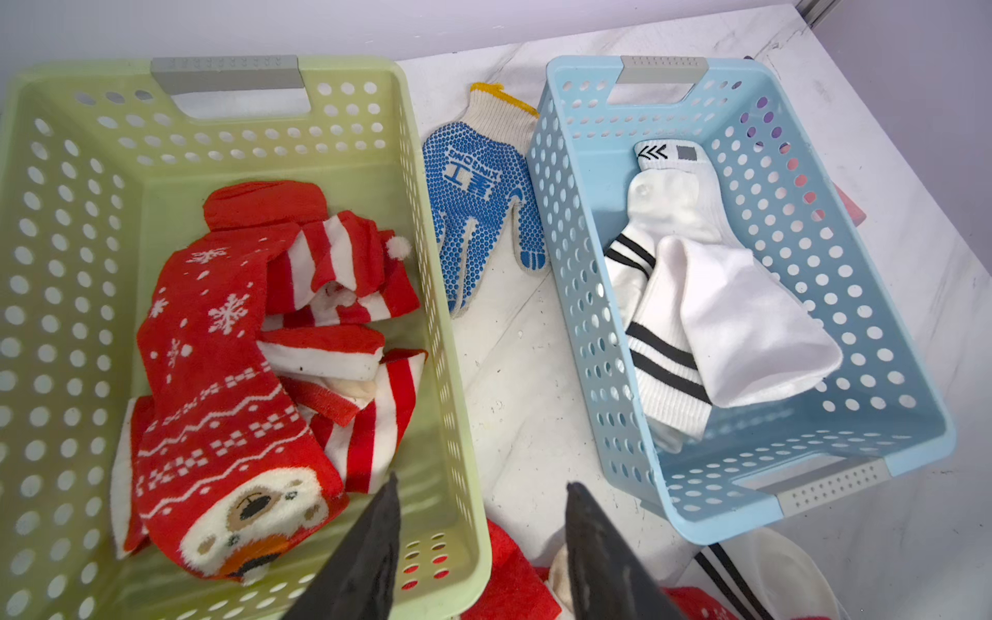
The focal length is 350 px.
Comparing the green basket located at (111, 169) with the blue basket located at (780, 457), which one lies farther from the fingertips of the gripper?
green basket
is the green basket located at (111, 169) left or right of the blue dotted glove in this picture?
left
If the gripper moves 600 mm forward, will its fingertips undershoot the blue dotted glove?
No
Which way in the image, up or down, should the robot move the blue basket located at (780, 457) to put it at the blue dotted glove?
up
